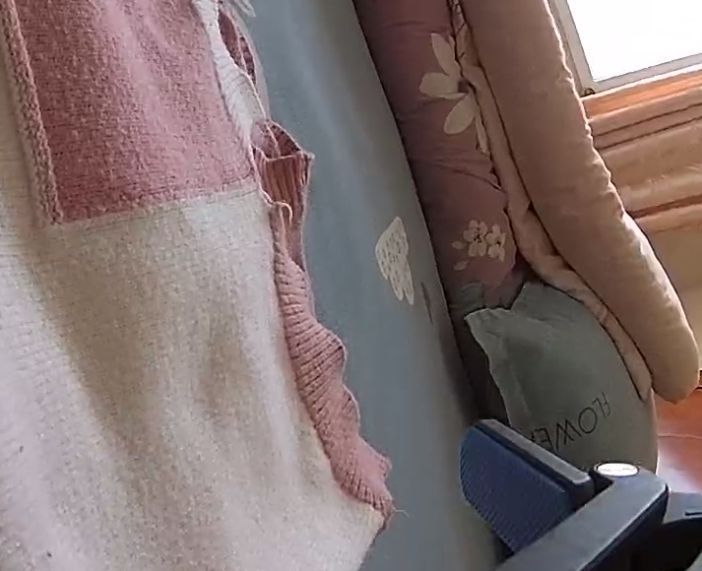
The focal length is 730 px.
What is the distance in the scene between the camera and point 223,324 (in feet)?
0.700

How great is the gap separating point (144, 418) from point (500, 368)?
602 millimetres

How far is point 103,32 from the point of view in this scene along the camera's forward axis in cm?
17.6

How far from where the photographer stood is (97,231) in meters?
0.164

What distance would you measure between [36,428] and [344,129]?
43.7 cm

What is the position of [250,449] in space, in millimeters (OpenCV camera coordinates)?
(-29, 48, 212)

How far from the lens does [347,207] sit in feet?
1.556

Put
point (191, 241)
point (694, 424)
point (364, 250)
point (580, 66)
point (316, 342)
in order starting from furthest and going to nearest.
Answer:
point (580, 66) > point (694, 424) > point (364, 250) > point (316, 342) > point (191, 241)

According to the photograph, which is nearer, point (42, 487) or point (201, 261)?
point (42, 487)

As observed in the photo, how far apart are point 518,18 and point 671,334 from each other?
1.411 feet

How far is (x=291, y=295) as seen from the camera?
0.277 m

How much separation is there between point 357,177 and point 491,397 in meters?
0.335

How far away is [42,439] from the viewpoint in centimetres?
12.7

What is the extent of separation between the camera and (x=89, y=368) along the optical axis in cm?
15.2

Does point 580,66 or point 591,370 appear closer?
point 591,370

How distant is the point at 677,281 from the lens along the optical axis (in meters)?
2.396

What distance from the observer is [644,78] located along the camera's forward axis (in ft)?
7.505

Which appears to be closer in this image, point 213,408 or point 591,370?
point 213,408

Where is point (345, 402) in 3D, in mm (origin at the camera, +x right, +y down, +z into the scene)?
(-2, 48, 299)

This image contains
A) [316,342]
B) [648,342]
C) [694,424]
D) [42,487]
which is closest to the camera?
[42,487]

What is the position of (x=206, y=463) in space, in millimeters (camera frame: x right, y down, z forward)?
(-37, 47, 187)

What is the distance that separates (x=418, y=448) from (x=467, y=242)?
0.365 m
